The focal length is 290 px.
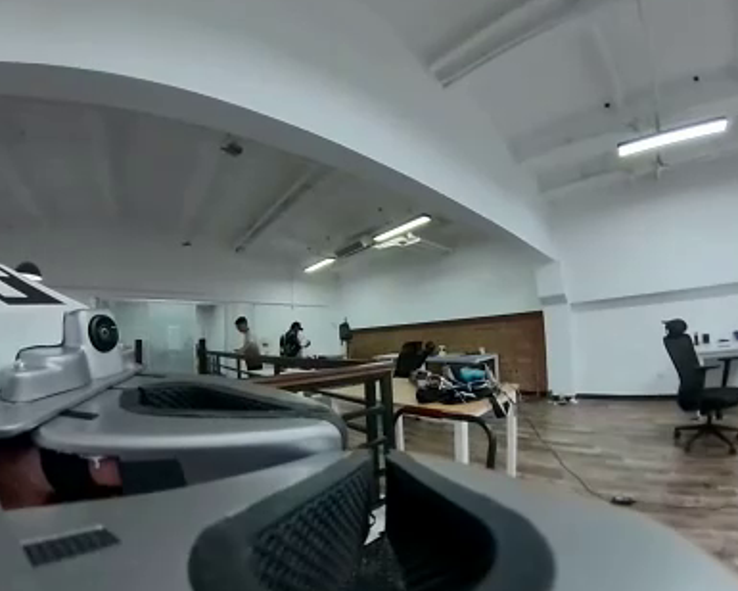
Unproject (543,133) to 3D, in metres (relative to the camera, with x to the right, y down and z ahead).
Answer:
(2.162, -2.047, 3.020)

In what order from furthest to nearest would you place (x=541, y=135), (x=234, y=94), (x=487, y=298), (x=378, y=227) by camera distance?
(x=378, y=227) → (x=487, y=298) → (x=541, y=135) → (x=234, y=94)

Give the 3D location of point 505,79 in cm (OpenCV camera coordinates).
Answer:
(134.8, -217.9, 235.8)

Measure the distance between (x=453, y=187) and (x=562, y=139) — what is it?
209.4 cm

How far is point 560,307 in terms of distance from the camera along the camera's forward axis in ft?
13.046

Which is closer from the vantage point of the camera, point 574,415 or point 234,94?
point 234,94

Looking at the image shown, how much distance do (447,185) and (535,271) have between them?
2.968 meters

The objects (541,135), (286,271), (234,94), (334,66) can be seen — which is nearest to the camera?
(234,94)

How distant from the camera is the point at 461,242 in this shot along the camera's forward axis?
547.7 centimetres

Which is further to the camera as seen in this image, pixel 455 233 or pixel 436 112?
pixel 455 233

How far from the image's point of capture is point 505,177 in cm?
299.6

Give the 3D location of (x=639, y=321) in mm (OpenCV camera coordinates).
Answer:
(3802, 328, 3145)

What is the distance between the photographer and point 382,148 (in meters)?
1.665

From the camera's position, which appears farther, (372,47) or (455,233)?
(455,233)

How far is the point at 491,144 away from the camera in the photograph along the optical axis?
2896 millimetres

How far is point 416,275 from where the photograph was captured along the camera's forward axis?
20.584 ft

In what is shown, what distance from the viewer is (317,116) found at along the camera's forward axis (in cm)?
137.0

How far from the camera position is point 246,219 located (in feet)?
17.845

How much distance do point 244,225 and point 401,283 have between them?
3.652 metres

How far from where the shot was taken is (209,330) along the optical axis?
6207mm

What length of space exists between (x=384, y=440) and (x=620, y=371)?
402.6 cm

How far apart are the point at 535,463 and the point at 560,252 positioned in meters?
3.336

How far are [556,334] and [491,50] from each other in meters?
3.878
